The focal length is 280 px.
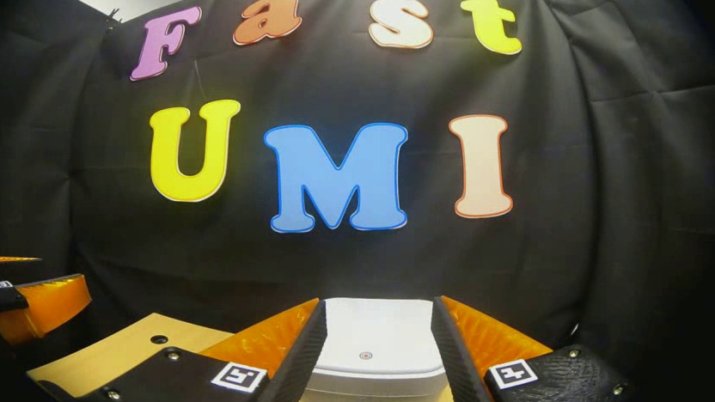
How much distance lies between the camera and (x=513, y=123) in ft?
2.042

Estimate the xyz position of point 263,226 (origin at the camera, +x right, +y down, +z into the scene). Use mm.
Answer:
(-230, 72, 643)

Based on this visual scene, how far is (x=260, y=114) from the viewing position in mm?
612

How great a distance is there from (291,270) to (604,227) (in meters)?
0.878

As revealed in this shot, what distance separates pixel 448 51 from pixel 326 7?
1.224 feet

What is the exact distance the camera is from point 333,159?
0.629m

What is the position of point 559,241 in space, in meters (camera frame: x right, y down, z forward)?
(0.565, 0.143, 0.621)

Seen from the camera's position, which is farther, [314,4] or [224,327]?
[224,327]

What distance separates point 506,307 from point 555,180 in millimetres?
436

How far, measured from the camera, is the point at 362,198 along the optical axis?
2.103 feet

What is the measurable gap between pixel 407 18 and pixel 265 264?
83.8cm

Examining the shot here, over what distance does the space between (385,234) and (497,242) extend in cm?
30.0

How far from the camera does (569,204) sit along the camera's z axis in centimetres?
61.0

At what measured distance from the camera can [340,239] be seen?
0.650 m

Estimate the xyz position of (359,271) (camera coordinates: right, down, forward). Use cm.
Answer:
(0.3, 19.8, 65.7)

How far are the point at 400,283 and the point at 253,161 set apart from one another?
493 mm

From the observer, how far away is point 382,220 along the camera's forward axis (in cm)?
64.7

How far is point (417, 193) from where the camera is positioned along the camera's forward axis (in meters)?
0.642

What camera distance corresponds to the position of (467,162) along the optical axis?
0.633 metres
